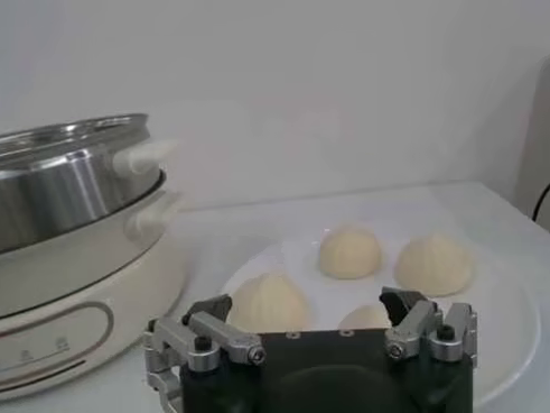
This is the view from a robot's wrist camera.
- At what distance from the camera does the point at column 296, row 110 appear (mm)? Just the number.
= 673
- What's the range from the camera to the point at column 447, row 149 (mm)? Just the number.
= 676
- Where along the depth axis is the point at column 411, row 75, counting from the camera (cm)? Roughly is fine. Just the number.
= 63
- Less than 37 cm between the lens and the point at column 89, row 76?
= nope
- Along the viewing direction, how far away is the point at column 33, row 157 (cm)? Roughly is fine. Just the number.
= 31
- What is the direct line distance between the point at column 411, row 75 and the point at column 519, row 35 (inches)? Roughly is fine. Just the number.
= 7
